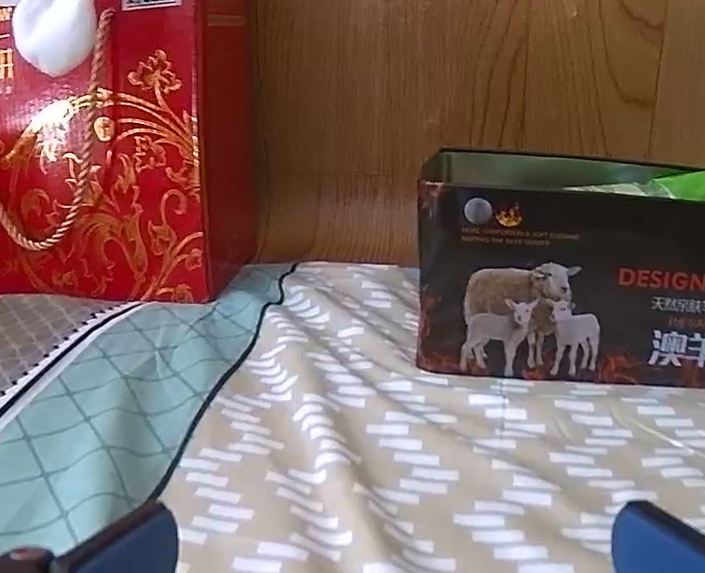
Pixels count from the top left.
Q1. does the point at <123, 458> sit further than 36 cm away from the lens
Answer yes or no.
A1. No

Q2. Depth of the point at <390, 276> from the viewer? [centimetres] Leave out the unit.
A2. 39.1

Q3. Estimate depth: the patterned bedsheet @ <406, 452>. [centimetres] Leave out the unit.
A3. 23.3

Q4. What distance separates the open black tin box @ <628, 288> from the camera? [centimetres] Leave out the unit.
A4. 26.8

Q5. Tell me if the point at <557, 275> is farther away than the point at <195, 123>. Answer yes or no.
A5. No

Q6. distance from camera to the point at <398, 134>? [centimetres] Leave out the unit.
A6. 44.6

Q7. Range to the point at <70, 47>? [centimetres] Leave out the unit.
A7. 29.1

